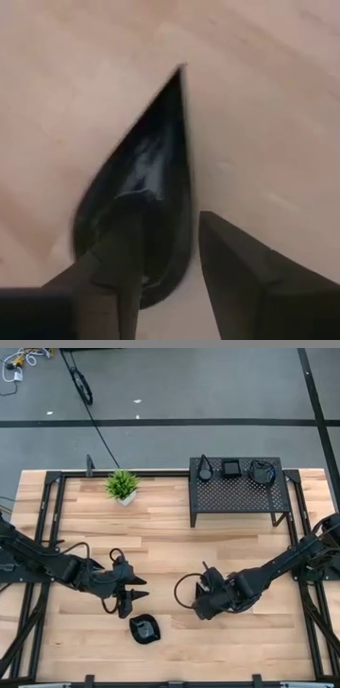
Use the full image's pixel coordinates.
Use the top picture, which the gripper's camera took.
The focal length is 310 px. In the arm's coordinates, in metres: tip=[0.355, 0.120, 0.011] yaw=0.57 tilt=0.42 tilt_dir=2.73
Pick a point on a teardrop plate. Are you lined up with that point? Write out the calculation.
Teardrop plate: pixel (139, 179)
Where the gripper would land: (178, 219)
Gap right in the image ≈ -0.014 m
Gap up in the image ≈ 0.015 m
Image right, in the arm's axes = (cos(yaw), sin(yaw)) = (cos(0.57), sin(0.57)) = (0.842, 0.540)
Image up, in the arm's axes = (-sin(yaw), cos(yaw)) = (-0.540, 0.842)
Move = gap right × image right + gap up × image up = -0.014 × (0.842, 0.540) + 0.015 × (-0.540, 0.842) = (-0.020, 0.005) m
Target = tip + move = (0.355, 0.120) + (-0.020, 0.005) = (0.335, 0.125) m
Distance to move = √((-0.020)² + 0.005²) = 0.021 m
Lined up (within 0.02 m)? 0.021 ≥ 0.02, so no
